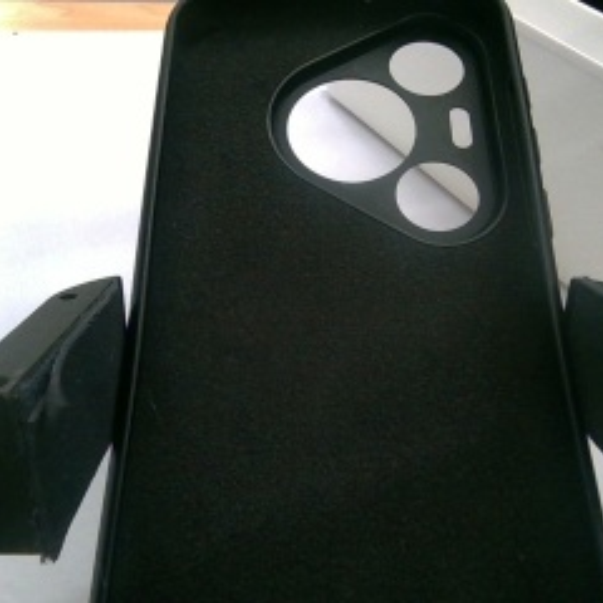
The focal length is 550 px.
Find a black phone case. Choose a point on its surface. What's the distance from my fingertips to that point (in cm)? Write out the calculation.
Where the fingertips would meet: at (335, 311), depth ≈ 11.2 cm
Black phone case: at (350, 461), depth ≈ 8.2 cm
Forward = object depth − fingertip depth = 8.2 − 11.2 = -3.0 cm
Right of the fingertips ≈ 0.0 cm
Down from the fingertips ≈ 2.2 cm
Total distance = √(forward² + right² + down²) = √((-3.0)² + 0.0² + 2.2²) = 3.7 cm
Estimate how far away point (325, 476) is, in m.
0.081
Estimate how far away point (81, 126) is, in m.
0.273
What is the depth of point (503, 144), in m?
0.102
